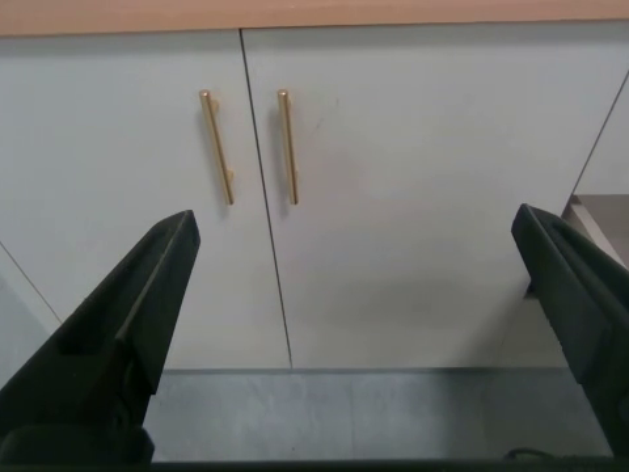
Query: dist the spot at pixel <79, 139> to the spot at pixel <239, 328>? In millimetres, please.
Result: 386 millimetres
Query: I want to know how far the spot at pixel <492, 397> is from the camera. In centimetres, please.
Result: 85.6 centimetres
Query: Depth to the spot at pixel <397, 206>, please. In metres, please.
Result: 0.537 metres
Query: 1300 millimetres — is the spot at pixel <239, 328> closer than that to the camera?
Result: yep
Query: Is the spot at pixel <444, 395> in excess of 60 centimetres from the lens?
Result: yep
